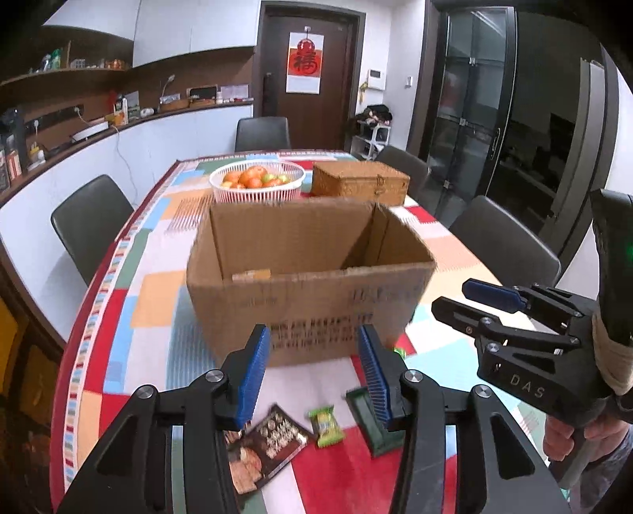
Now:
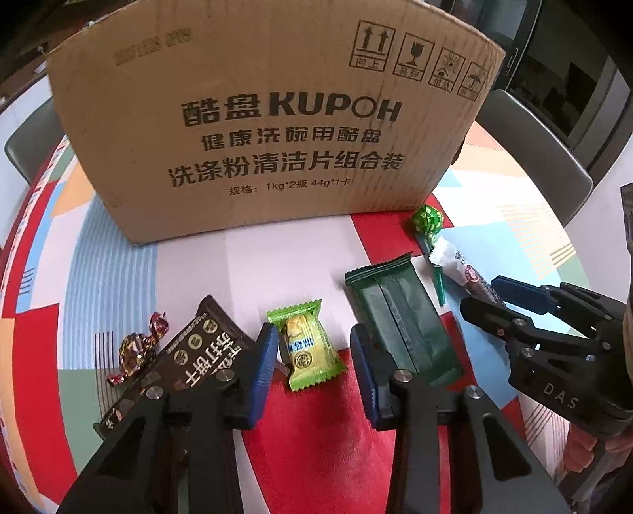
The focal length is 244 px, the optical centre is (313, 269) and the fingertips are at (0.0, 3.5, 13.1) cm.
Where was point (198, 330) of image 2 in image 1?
[272, 419]
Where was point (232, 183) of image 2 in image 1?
[289, 349]
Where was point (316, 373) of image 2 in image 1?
[332, 438]
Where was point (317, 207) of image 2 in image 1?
[332, 354]
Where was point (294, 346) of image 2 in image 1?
[321, 426]
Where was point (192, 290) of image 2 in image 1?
[265, 399]
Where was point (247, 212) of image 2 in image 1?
[295, 359]
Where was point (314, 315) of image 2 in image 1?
[330, 412]
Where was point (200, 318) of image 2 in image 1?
[272, 413]
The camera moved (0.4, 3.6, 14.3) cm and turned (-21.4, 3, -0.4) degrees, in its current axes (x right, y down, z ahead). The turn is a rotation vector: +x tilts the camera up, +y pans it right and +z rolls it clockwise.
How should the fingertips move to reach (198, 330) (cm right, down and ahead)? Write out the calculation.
In image 1: (272, 419)
Lens distortion: significant, but it mostly cancels in the depth
Without the rotation = (272, 419) rotated by (21.4, -3, 0.4) degrees = (264, 313)
Shift in x = 264 − 198 = 66 px
Pixels from centre = 264 − 313 = -49 px
Depth = (focal length × move right − pixels from centre × move ahead) ÷ shift = (244 × 0.4 − (-49) × 14.3) ÷ 66 = (97.6 − (-700.7)) ÷ 66 = 798.3 ÷ 66 = 12.1 cm
Right of the camera ≈ -6.4 cm
Down from the camera ≈ 3.4 cm
From the fingertips = (right, down, depth) − fingertips = (-6.4, 3.4, 12.1) − (0.0, 3.5, 13.1) = (-6.4, -0.1, -1.0) cm
Between the fingers? no
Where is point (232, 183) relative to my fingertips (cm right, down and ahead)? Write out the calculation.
In image 1: (289, 349)
Lens distortion: too large to triangulate
Depth by eye ≈ 12.1 cm
Right of the camera ≈ -4.4 cm
Down from the camera ≈ -4.6 cm
From the fingertips = (right, down, depth) − fingertips = (-4.4, -4.6, 12.1) − (0.0, 3.5, 13.1) = (-4.4, -8.1, -1.0) cm
Between the fingers? no
